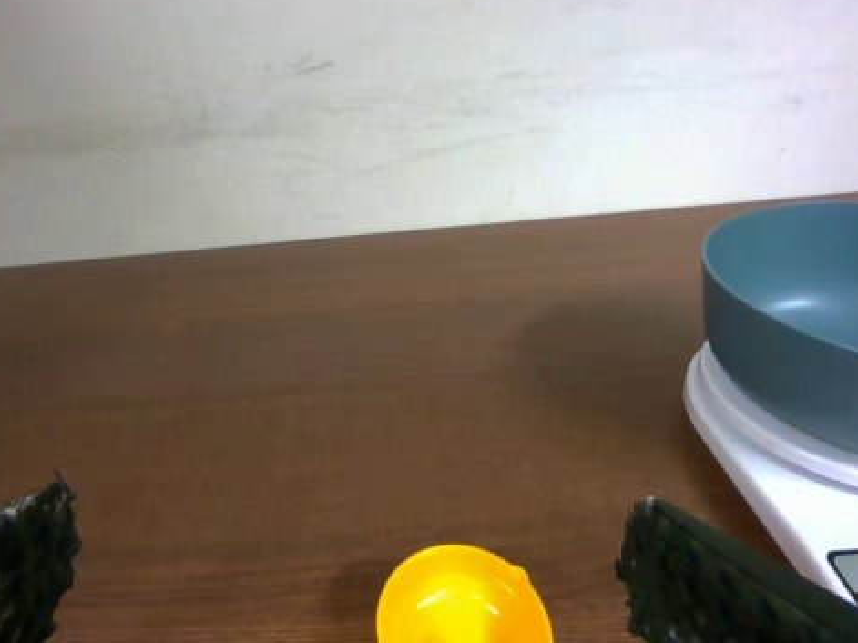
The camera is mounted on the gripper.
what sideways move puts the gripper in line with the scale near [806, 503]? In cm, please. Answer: right: 19.8
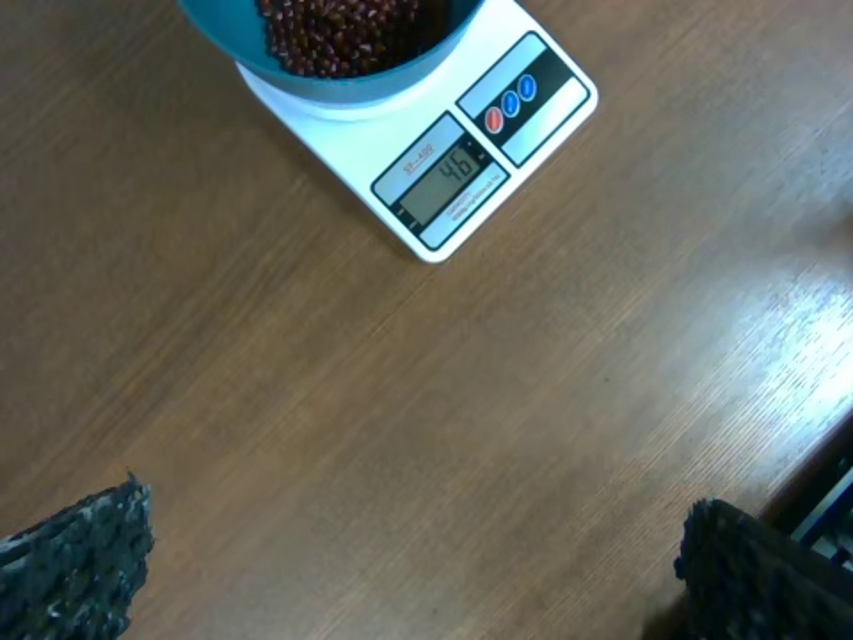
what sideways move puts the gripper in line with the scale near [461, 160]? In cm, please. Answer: right: 2.1
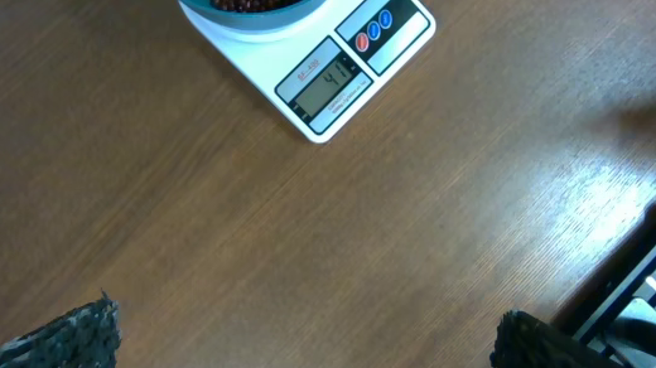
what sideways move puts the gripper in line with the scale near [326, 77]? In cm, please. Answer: right: 1.0
